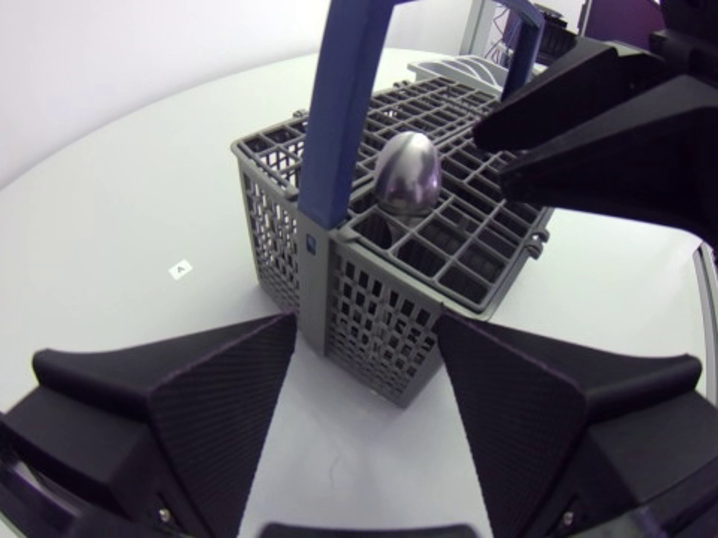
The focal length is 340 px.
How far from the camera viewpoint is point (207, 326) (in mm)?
220

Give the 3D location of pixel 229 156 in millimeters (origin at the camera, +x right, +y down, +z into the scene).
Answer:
(-150, -128, 355)

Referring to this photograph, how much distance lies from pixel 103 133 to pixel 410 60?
0.683 m

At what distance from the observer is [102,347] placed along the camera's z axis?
192 mm

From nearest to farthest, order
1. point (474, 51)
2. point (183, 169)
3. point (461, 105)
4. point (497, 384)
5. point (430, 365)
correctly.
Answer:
point (497, 384) → point (430, 365) → point (461, 105) → point (183, 169) → point (474, 51)

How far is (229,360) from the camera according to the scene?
0.065 m

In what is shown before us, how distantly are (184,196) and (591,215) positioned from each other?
48.8cm

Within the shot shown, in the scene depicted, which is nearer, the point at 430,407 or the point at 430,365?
the point at 430,365

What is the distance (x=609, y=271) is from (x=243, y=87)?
601 mm

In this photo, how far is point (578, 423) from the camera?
0.041 metres

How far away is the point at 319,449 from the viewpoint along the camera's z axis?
0.586ft

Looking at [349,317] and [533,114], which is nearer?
[533,114]

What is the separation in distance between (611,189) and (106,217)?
383mm

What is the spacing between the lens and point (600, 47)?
0.303 feet

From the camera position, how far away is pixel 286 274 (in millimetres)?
189

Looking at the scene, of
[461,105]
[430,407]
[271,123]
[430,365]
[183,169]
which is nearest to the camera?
[430,365]

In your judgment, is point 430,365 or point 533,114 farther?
point 430,365

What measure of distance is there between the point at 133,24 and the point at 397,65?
1.812 ft

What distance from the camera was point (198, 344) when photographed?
0.064 meters

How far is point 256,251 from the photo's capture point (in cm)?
20.4

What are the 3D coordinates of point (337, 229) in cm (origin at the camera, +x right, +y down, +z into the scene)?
(-0.8, -1.5, 12.7)

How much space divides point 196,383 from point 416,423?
0.173 meters

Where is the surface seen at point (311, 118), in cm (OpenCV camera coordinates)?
(-1.5, -4.7, 9.9)
